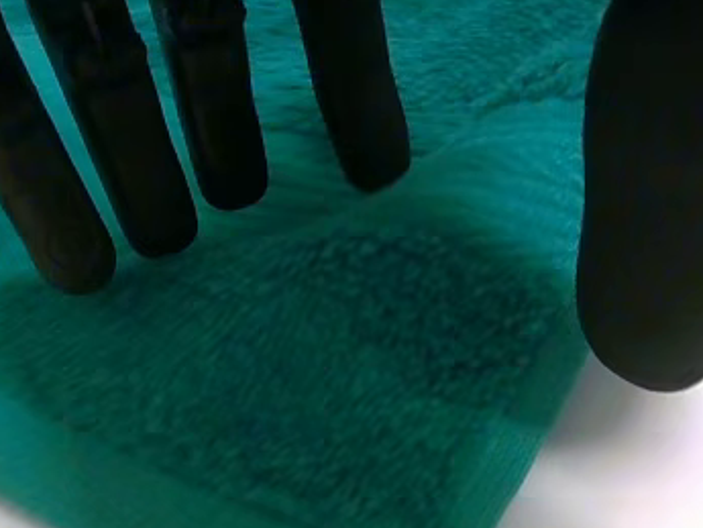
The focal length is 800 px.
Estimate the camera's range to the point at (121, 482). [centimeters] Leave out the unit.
15.4
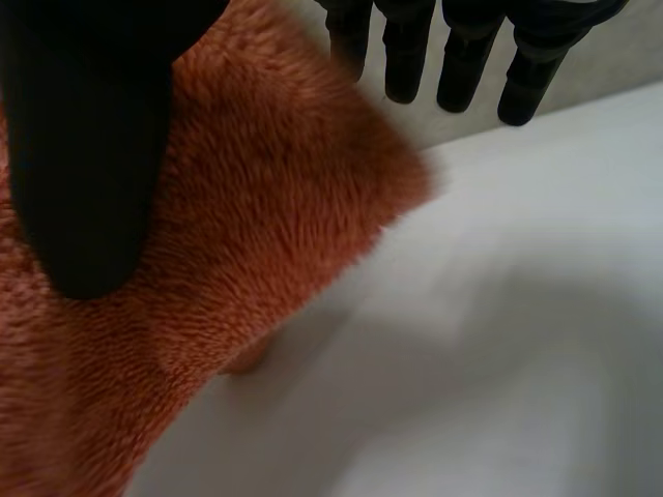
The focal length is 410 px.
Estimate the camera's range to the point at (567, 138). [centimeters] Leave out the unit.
40.2
